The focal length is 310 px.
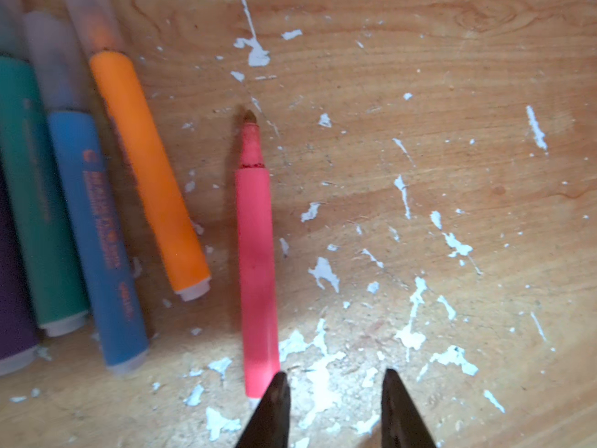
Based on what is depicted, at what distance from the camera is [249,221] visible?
5.44 inches

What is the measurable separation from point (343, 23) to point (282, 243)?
112 millimetres

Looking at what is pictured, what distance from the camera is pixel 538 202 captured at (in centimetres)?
17.9

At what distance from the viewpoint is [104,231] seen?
130 mm

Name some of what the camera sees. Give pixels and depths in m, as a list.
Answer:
- blue pen (97, 242): 0.128 m

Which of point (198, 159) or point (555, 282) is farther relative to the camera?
point (555, 282)

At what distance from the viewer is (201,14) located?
14.6 centimetres

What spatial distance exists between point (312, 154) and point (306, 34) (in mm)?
58

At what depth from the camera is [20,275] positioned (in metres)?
0.129

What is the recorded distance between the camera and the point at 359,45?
0.159 meters

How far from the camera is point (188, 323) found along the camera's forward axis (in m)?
0.147

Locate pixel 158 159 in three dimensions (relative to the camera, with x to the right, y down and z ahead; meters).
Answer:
(-0.057, -0.025, 0.134)

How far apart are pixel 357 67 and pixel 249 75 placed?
5.7 cm

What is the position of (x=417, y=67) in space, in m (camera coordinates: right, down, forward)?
(0.068, -0.083, 0.165)

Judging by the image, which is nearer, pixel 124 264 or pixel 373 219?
pixel 124 264

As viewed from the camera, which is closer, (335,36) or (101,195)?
(101,195)

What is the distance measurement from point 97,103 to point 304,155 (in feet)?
0.296

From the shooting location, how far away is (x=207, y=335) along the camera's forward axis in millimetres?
148
